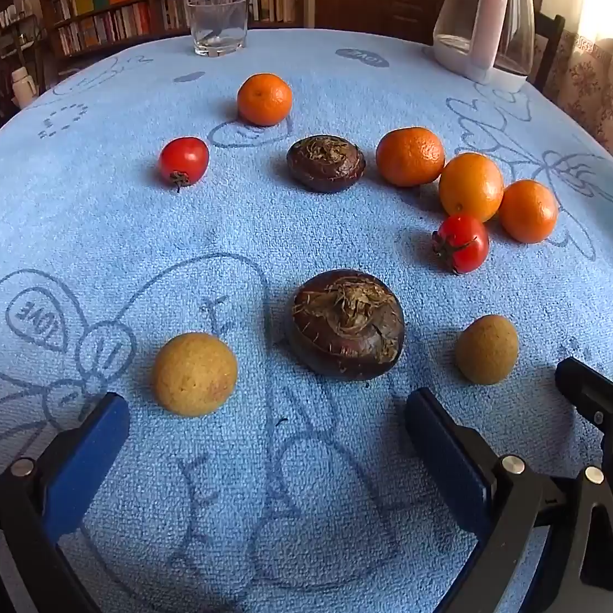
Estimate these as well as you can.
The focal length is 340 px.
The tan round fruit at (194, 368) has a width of 3 centimeters.
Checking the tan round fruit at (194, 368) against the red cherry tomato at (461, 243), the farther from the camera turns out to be the red cherry tomato.
